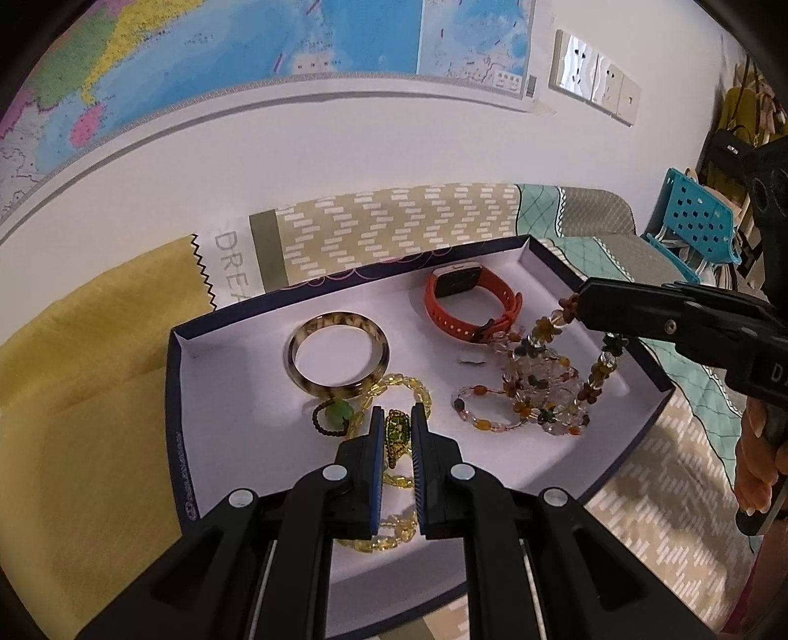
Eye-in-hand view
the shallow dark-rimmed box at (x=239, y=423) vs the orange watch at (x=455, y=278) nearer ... The shallow dark-rimmed box.
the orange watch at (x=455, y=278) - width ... 2.6 in.
